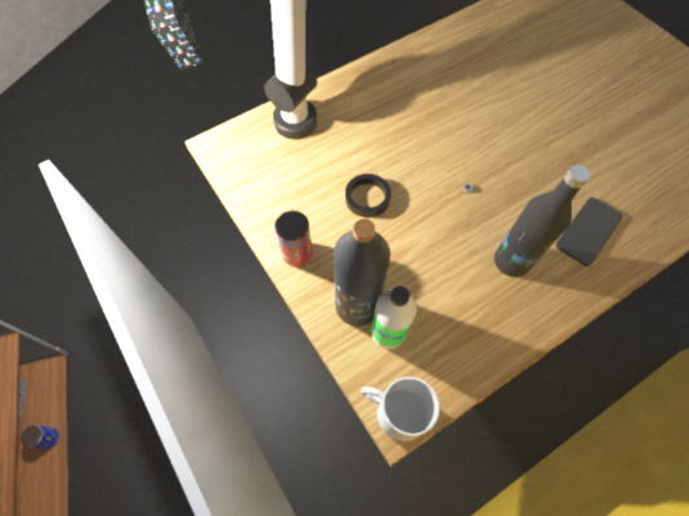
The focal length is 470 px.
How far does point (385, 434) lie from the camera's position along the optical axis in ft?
2.702

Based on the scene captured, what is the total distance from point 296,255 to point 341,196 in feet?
0.667

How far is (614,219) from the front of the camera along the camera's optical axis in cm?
100.9

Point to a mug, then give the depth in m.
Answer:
(405, 408), 0.839 m

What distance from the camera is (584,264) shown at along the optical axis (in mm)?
966

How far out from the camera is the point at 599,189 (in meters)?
1.052

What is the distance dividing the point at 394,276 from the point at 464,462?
3.339 ft

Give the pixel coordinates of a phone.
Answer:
(589, 230)

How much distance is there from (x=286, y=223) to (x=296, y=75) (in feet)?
1.065

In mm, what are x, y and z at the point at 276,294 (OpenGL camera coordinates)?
(-282, -150, -1915)

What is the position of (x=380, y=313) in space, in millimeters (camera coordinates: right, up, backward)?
(59, -92, -770)

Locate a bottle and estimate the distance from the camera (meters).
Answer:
(540,225), 0.789 meters

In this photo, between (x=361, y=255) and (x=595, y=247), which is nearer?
(x=361, y=255)

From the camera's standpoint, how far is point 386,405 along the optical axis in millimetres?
841

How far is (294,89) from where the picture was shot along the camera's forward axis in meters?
0.984

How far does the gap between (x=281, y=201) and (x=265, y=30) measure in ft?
6.472

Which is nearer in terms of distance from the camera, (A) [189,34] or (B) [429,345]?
(B) [429,345]

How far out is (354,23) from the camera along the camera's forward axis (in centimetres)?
263.1

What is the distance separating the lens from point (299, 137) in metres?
1.098

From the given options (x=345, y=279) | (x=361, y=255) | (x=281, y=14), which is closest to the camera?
(x=361, y=255)
